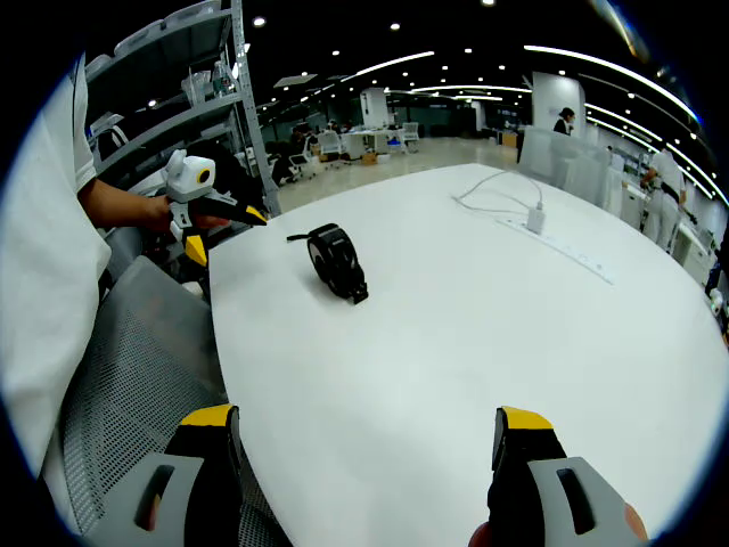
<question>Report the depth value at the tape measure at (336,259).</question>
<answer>28.8 centimetres</answer>
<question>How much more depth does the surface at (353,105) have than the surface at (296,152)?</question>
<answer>106.7 centimetres</answer>
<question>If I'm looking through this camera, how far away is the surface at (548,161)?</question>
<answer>73.6 centimetres</answer>
